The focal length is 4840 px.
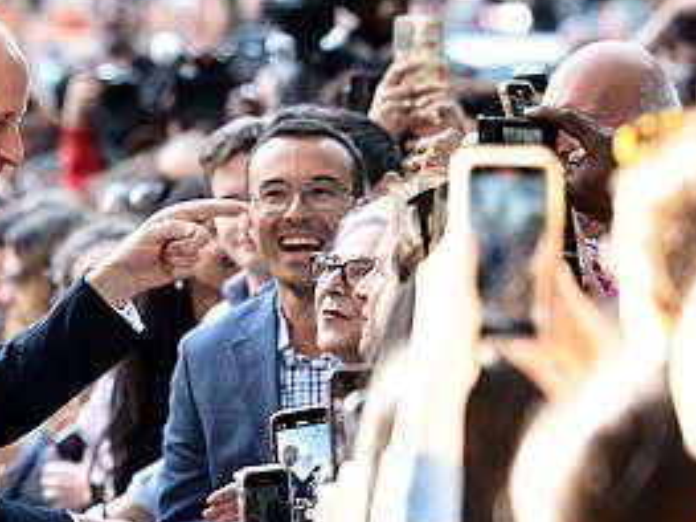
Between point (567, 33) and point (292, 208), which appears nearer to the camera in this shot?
point (292, 208)

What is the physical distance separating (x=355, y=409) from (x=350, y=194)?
186 inches

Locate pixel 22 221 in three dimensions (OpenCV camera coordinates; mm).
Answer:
(-1027, -126, 15253)

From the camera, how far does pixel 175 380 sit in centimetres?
1006

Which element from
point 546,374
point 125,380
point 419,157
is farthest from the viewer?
point 125,380

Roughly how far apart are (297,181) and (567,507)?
6236mm

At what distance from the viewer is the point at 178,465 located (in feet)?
32.9

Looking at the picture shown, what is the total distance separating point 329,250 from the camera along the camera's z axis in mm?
9485

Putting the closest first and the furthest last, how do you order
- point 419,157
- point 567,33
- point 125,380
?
point 419,157 → point 125,380 → point 567,33

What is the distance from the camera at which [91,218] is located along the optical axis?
1438cm

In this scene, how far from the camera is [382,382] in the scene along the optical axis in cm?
548

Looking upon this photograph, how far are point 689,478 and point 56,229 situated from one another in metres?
10.6

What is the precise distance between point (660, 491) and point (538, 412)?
0.71m

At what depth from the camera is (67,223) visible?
1495 centimetres

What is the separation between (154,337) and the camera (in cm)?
1211

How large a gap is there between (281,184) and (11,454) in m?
4.06

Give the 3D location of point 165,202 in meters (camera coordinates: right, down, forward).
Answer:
(-0.53, -0.17, 14.16)

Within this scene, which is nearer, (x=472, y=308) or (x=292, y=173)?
(x=472, y=308)

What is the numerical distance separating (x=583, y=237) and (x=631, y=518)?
4.04 meters

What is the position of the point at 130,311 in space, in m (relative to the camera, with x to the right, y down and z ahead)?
(-0.45, 0.10, 9.93)

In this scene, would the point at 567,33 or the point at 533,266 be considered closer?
the point at 533,266

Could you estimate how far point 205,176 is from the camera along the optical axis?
1281cm

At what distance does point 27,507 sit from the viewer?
8901 mm
